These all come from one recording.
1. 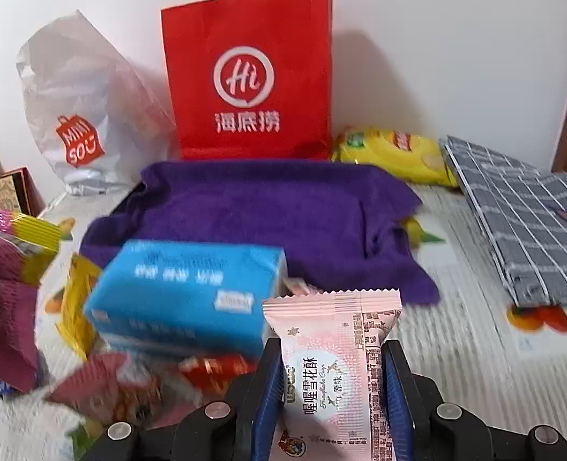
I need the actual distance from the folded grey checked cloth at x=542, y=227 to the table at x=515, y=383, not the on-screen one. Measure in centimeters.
23.5 cm

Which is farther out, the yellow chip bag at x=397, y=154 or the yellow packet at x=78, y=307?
the yellow chip bag

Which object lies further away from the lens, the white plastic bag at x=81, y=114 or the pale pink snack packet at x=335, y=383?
the white plastic bag

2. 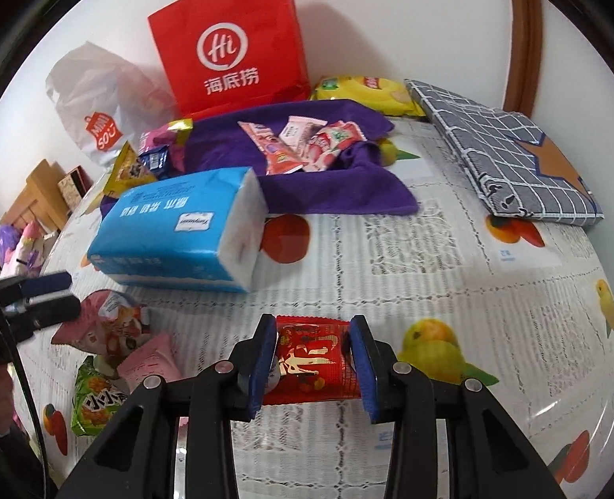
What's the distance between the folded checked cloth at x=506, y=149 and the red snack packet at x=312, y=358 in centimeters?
36.2 cm

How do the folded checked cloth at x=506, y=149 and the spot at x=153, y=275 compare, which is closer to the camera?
the spot at x=153, y=275

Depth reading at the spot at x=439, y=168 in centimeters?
23.6 cm

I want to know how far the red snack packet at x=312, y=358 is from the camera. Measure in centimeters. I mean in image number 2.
9.8 cm

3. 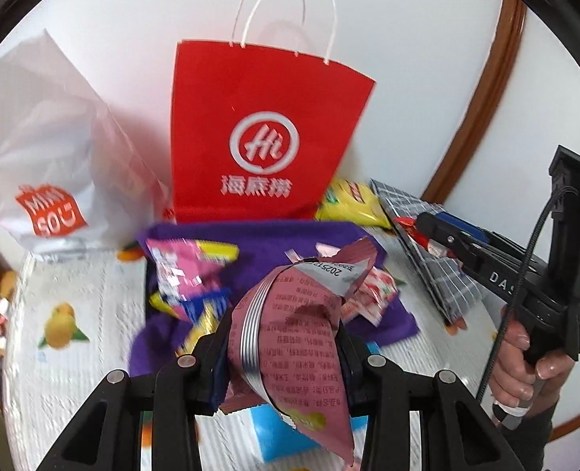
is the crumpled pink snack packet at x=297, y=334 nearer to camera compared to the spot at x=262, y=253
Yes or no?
yes

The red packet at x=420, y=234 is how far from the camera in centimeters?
18.6 cm

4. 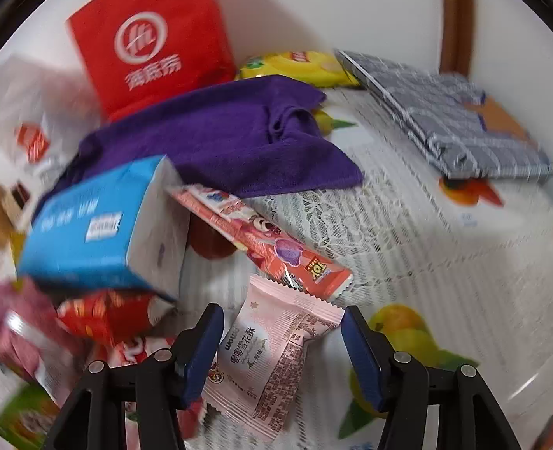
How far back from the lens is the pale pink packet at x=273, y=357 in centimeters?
8.8 cm

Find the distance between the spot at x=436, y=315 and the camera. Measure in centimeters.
10.8 cm

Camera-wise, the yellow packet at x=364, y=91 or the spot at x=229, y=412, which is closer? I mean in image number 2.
the spot at x=229, y=412

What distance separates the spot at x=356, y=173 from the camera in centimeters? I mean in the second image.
18.7 cm

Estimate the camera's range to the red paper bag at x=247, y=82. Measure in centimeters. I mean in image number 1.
40.6 cm

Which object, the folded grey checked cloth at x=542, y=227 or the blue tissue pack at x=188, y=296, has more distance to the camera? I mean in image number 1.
the folded grey checked cloth

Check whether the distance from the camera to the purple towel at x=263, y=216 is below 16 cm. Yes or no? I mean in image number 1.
no

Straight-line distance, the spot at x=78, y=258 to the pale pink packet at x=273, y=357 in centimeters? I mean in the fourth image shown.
11.7 cm

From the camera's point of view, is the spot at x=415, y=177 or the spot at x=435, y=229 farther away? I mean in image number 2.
the spot at x=415, y=177

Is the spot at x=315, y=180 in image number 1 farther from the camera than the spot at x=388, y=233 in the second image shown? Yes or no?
yes

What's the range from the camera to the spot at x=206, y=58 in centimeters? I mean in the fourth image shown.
26.8 cm

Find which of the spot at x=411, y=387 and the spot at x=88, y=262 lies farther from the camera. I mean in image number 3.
the spot at x=88, y=262

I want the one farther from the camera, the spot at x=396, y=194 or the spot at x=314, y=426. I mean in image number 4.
the spot at x=396, y=194

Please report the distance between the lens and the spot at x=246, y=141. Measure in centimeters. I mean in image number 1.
45.7 cm

